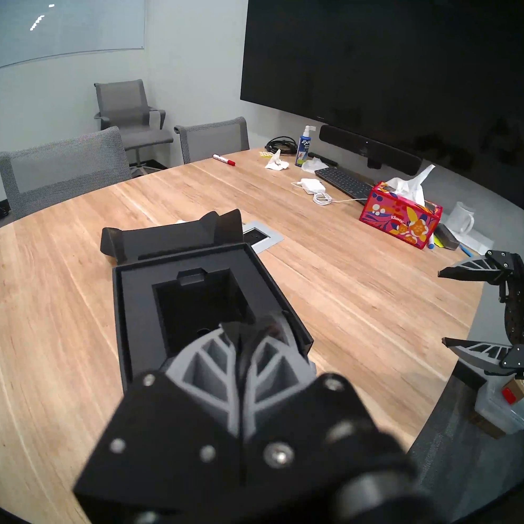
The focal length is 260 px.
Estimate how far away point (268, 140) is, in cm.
155.1
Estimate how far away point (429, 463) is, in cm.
88.8
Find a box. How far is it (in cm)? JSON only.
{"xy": [387, 211], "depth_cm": 79.3}
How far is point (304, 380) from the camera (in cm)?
7.5
